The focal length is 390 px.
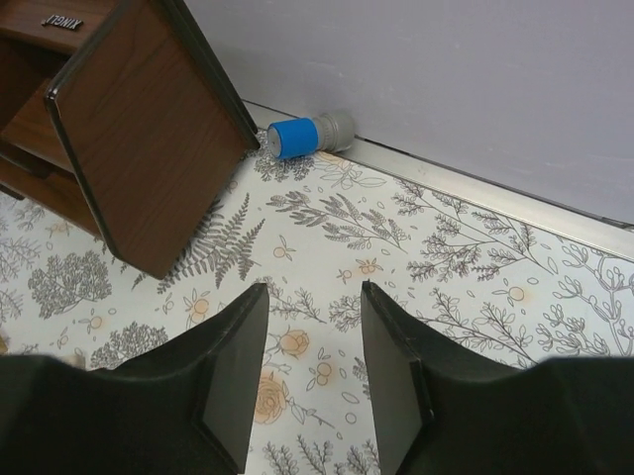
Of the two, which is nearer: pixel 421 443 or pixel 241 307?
pixel 421 443

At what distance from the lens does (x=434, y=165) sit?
31.1 cm

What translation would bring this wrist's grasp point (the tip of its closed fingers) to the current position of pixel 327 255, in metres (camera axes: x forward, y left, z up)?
(0.125, -0.008, 0.009)

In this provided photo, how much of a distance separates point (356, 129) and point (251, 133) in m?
0.089

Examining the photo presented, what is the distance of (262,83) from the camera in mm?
338

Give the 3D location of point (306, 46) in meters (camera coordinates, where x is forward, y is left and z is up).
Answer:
(0.280, 0.008, 0.142)

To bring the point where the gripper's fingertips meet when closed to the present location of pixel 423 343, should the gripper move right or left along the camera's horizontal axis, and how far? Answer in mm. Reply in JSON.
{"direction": "right", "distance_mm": 25}

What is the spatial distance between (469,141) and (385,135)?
6.6 cm

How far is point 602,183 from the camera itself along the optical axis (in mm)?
251

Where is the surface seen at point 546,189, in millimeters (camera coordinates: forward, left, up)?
(276, -164, 37)

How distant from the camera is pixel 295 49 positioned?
0.948 ft

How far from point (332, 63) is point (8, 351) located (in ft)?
1.044

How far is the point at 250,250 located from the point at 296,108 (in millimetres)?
139

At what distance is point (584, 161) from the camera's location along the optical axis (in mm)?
246

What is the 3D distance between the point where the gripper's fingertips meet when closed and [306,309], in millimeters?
115

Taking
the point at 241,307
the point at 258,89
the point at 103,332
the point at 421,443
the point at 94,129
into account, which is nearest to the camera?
the point at 421,443

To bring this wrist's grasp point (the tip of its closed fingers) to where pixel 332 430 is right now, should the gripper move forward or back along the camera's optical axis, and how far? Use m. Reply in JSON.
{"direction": "forward", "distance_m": 0.079}

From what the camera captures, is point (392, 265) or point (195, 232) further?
point (195, 232)

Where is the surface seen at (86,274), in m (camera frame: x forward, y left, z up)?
(0.300, 0.179, -0.025)

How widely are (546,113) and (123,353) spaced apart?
1.039 feet

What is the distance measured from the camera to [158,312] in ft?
0.910

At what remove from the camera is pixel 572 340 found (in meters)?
0.228

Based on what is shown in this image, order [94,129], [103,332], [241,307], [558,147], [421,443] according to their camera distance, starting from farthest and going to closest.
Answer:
[103,332], [558,147], [94,129], [241,307], [421,443]

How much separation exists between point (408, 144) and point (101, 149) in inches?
8.54

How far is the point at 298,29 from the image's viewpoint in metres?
0.272

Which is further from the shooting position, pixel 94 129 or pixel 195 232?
pixel 195 232

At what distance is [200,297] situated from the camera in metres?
0.277
